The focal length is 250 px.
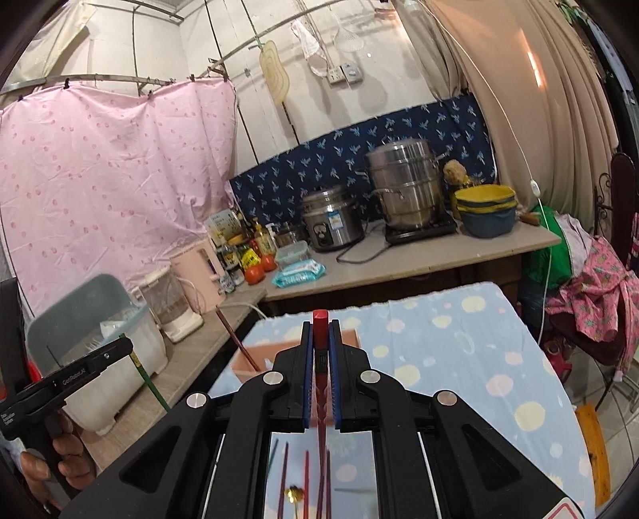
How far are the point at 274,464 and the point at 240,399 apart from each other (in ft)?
1.166

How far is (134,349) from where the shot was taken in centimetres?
46.5

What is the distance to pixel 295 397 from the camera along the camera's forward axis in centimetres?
7.1

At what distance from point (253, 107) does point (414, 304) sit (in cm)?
140.3

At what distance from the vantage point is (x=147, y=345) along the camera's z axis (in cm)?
50.6

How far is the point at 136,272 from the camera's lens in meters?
0.746

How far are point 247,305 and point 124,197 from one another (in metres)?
0.660

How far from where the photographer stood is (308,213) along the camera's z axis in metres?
1.055

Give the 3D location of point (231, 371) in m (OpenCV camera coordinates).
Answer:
(-0.221, 0.252, 0.543)

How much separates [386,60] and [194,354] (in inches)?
61.78

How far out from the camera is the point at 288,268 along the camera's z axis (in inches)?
36.62

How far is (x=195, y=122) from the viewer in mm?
1024

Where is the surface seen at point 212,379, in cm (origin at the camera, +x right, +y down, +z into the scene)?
(-28.9, 29.7, 56.9)

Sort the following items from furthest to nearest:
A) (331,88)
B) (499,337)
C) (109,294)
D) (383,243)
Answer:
(331,88) > (383,243) > (109,294) > (499,337)

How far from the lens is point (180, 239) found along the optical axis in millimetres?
1002

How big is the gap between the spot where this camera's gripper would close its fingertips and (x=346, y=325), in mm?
481

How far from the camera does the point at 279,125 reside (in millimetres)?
1255

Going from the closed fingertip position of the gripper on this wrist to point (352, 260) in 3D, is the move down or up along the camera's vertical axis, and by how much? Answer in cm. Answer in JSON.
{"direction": "up", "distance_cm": 6.5}

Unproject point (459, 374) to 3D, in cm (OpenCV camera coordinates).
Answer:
(23.5, 18.0, 34.7)

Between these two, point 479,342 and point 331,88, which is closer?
point 479,342

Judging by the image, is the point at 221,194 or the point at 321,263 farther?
the point at 221,194

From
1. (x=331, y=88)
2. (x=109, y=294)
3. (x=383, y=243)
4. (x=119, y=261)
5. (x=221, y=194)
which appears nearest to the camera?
(x=109, y=294)

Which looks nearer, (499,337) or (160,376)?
(499,337)

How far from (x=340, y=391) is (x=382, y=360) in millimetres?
418

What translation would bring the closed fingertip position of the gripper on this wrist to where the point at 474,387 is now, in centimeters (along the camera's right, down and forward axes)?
(24.5, 15.4, 17.9)

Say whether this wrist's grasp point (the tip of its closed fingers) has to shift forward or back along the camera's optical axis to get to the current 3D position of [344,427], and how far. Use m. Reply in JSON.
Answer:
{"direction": "back", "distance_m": 0.066}

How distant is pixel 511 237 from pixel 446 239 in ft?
0.818
